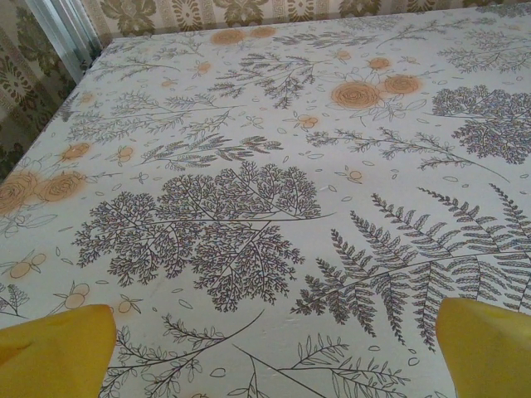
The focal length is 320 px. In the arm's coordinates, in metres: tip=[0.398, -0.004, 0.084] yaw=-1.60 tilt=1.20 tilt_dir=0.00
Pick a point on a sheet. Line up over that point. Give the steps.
Sheet: at (274, 195)
Where the gripper would land: (288, 378)
Error right in the picture ≈ -0.003 m
Error up in the picture ≈ 0.108 m
Picture right, in the arm's axes = (cos(yaw), sin(yaw)) = (cos(-1.60), sin(-1.60)) = (-0.029, -1.000)
Picture up, in the arm's axes = (-sin(yaw), cos(yaw)) = (1.000, -0.029)
Move = error right × picture right + error up × picture up = -0.003 × (-0.029, -1.000) + 0.108 × (1.000, -0.029) = (0.108, 0.000) m
Target = tip + move = (0.398, -0.004) + (0.108, 0.000) = (0.506, -0.004) m
Length of the move = √(0.108² + 0.000²) = 0.108 m
Lined up before the move (within 0.02 m)? 0.108 ≥ 0.02, so no
